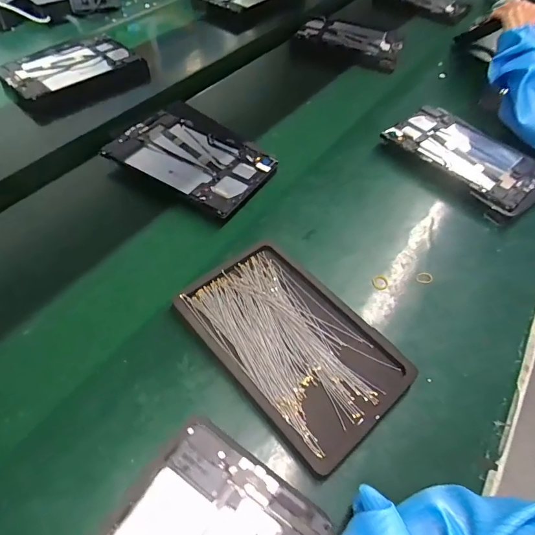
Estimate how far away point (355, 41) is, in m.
0.929
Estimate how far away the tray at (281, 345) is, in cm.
44.4
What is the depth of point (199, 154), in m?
0.624
